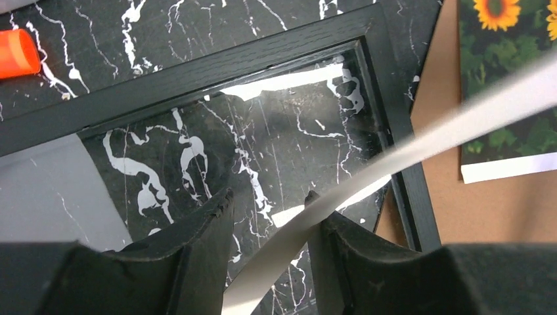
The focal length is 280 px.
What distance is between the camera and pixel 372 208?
0.781 ft

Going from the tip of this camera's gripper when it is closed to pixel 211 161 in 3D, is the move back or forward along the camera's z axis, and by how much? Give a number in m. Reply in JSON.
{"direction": "forward", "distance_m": 0.062}

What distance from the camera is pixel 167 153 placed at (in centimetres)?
20.5

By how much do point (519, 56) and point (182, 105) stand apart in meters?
0.28

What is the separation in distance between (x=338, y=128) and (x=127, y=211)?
0.17 meters

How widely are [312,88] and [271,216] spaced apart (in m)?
0.10

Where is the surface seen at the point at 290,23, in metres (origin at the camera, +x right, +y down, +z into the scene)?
(0.013, -0.102, 0.210)

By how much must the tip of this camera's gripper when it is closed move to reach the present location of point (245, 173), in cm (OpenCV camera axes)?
(-1.8, -0.8, 6.7)

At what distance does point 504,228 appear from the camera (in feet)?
0.86

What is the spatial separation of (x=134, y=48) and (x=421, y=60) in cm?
22.0

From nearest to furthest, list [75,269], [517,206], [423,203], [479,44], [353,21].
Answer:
[75,269], [353,21], [423,203], [479,44], [517,206]

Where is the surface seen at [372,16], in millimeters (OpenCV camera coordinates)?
(67, -97, 191)

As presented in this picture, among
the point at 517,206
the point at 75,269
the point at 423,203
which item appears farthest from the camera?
the point at 517,206

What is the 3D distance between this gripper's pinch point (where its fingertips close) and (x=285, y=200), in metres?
0.08

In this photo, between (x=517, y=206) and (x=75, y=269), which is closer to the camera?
(x=75, y=269)

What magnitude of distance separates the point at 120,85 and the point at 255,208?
12.5cm

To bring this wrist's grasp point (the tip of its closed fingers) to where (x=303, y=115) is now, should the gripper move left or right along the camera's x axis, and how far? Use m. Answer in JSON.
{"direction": "right", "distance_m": 0.026}

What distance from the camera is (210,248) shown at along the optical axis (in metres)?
0.09

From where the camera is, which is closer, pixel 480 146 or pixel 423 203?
pixel 423 203

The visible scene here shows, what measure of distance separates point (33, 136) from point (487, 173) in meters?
0.34

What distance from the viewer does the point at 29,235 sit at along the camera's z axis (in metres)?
0.20

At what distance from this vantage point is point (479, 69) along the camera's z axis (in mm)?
237

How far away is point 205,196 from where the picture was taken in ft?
0.70

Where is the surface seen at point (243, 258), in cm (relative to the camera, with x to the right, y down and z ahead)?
(-2.4, 7.8, 22.4)

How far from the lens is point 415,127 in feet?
0.77

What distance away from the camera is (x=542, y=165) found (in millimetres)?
260

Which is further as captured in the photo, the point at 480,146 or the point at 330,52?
the point at 480,146
